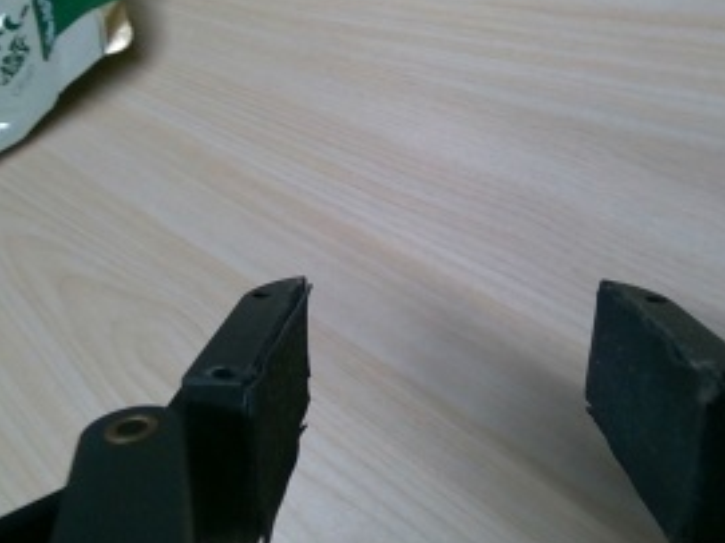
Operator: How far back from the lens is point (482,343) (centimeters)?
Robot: It's roughly 14.1 cm from the lens.
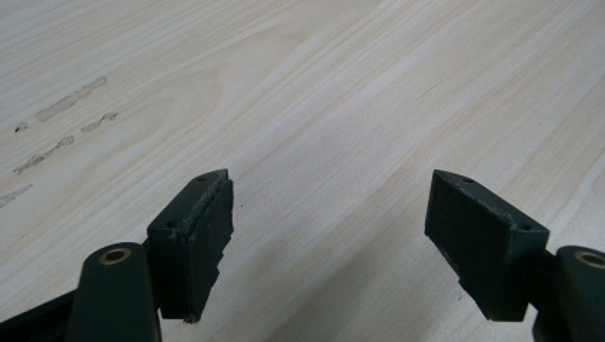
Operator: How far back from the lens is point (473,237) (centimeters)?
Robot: It's roughly 7.8 cm from the lens.
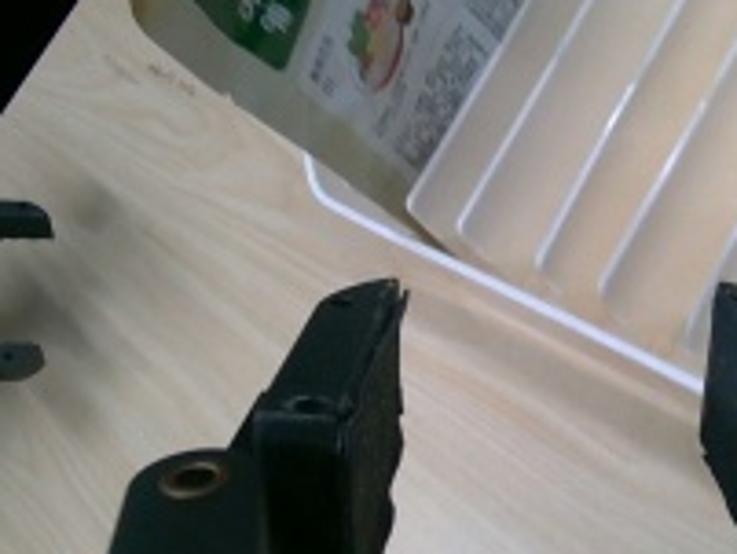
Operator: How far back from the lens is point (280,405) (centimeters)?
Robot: It's roughly 7.4 cm from the lens.
